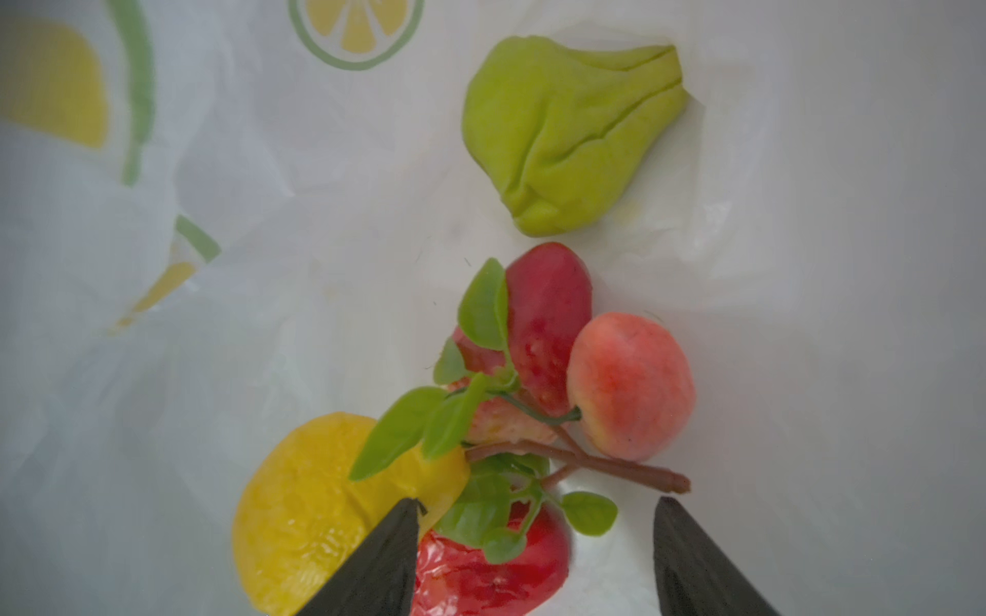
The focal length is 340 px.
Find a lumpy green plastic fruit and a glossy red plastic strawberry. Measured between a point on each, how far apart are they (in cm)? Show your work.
Lumpy green plastic fruit: at (571, 139), depth ≈ 12.4 cm
Glossy red plastic strawberry: at (491, 576), depth ≈ 11.9 cm
Gap across the image ≈ 14.6 cm
Depth gap = 12.4 - 11.9 = 0.5 cm
Total distance = sqrt(gap across the image^2 + depth gap^2) = sqrt(14.6^2 + 0.5^2) = 14.6 cm
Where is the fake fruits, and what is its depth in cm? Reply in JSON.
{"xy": [532, 417], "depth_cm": 11.4}
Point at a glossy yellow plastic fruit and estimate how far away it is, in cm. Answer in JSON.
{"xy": [299, 506], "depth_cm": 9.9}
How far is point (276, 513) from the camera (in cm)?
10.0
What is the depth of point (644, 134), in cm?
13.2
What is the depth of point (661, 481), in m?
0.10
